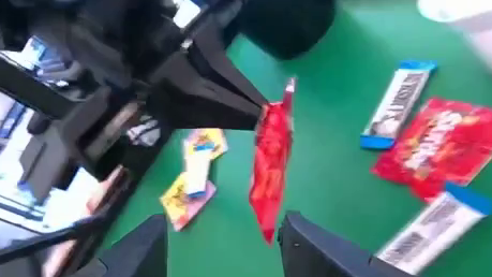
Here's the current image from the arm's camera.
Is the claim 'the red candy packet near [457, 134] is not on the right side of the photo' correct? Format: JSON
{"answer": "no"}
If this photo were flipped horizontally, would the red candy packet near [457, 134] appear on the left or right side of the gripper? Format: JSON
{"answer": "left"}
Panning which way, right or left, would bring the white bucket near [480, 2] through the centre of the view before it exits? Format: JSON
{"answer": "right"}
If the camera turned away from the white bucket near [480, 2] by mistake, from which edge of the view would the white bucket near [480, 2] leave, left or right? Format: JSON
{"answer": "right"}
